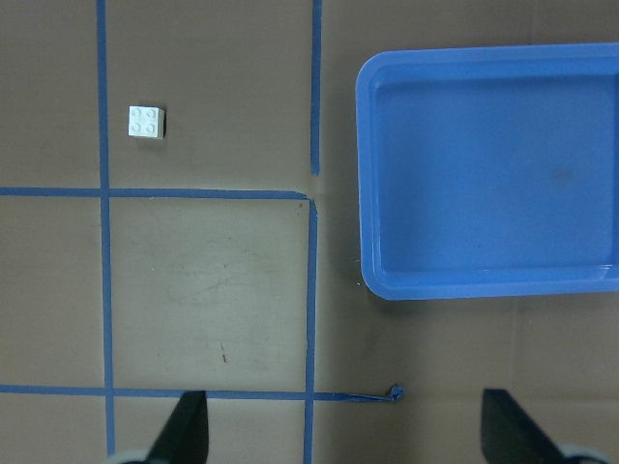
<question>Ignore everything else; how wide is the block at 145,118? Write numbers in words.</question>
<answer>Four centimetres</answer>
